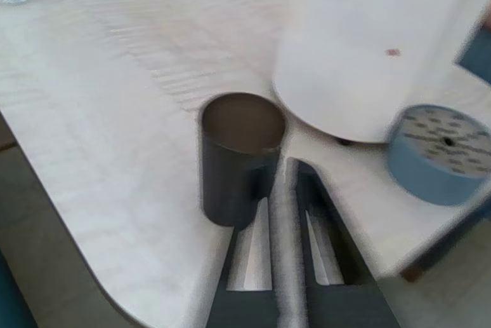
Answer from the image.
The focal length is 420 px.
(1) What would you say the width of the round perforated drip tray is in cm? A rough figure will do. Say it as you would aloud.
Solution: Eleven centimetres.
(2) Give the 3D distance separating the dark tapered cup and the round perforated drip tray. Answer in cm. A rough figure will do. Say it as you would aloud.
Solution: Twenty-six centimetres.
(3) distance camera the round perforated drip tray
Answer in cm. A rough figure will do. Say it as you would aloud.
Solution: Forty-six centimetres.
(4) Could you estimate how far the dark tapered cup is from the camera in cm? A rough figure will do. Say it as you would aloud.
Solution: Thirty-four centimetres.
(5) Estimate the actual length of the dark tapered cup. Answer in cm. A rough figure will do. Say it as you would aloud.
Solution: Thirteen centimetres.
